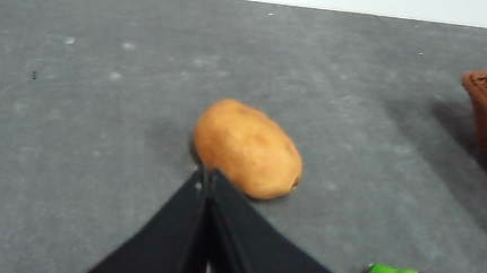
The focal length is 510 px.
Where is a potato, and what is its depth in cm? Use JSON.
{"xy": [247, 147], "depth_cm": 37.7}
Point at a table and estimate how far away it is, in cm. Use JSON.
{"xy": [5, 92], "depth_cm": 45.8}
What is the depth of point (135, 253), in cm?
8.8
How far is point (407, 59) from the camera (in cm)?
71.1
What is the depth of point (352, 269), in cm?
35.5
